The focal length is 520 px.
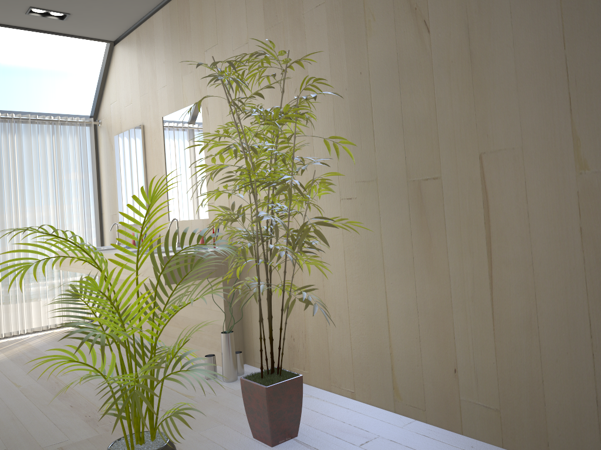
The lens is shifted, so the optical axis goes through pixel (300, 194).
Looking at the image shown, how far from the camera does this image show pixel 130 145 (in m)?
4.78

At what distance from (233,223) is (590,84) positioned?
2.33 meters

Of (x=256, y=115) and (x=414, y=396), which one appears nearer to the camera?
(x=256, y=115)

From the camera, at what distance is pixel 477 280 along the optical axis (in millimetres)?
2108

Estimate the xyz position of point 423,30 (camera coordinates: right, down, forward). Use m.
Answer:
(0.54, -0.71, 2.27)

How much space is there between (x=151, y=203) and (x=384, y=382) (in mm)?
1481

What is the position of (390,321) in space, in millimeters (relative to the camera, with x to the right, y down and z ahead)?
(426, 607, 2471)

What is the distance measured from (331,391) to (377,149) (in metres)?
1.33

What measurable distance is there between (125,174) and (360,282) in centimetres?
306

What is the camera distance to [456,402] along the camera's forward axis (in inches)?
86.7

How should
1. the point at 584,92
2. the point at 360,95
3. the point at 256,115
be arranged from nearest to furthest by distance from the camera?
the point at 584,92 < the point at 256,115 < the point at 360,95

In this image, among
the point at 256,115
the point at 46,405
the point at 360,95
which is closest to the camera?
the point at 256,115

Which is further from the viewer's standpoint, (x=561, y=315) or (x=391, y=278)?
(x=391, y=278)

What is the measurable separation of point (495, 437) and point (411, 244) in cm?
84

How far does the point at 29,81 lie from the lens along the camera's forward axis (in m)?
14.2

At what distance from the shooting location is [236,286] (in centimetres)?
345

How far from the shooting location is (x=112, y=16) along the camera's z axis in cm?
441

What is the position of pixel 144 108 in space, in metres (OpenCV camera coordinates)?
(-1.37, -0.75, 4.55)

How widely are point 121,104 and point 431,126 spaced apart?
3.59 meters

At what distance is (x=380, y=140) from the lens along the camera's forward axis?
2.48 metres

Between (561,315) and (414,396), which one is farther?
(414,396)

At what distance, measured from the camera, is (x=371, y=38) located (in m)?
2.50

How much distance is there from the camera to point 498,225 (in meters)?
2.03
